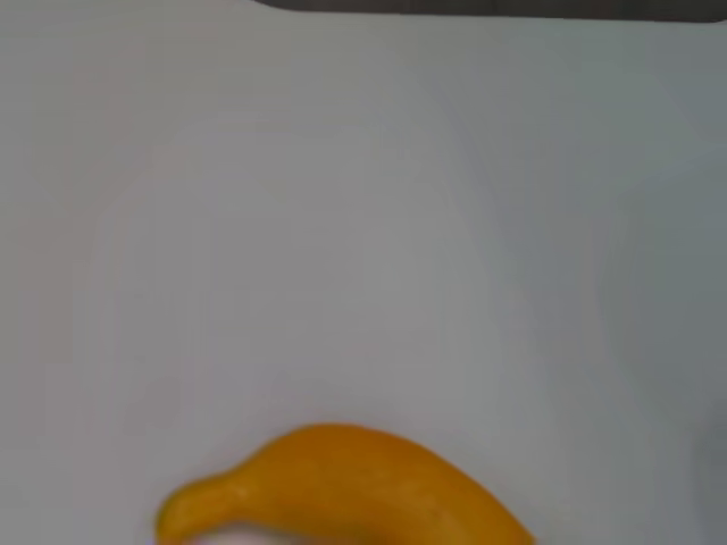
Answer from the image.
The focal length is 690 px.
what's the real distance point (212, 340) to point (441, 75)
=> 19.7 cm
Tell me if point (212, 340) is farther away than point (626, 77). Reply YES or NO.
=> NO
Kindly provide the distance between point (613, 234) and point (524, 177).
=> 5.1 cm
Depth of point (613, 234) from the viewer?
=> 33.9 cm
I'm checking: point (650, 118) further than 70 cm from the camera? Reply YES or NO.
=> NO
